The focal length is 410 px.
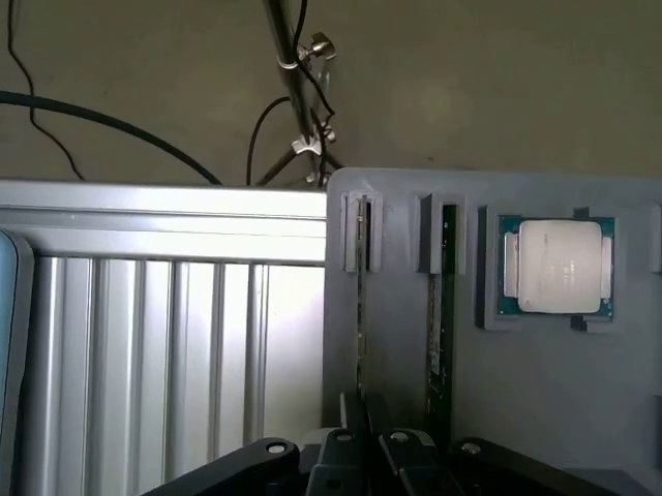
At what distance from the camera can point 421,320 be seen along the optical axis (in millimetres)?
197

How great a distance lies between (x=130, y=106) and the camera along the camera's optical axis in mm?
1038

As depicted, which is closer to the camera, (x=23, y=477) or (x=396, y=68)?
(x=23, y=477)

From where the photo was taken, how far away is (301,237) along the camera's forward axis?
20.5 centimetres

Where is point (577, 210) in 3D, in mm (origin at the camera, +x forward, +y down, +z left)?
(194, -20, -119)

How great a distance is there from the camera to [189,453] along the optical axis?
20.3cm

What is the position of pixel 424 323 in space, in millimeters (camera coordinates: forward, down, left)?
(197, 34, -46)

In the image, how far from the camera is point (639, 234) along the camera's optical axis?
196mm

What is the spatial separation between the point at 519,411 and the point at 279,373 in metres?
0.119

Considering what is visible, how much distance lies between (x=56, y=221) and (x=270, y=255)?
11.0 centimetres

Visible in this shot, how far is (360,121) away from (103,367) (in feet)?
3.119

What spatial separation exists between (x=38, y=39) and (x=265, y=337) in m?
1.249

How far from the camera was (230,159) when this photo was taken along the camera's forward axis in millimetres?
1035

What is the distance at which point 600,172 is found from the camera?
3.443 feet

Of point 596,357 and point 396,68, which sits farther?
point 396,68

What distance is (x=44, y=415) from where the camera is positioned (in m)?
0.202

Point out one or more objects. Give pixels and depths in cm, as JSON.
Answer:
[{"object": "ram", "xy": [445, 310], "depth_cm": 17.9}]

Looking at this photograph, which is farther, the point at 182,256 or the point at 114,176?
the point at 114,176
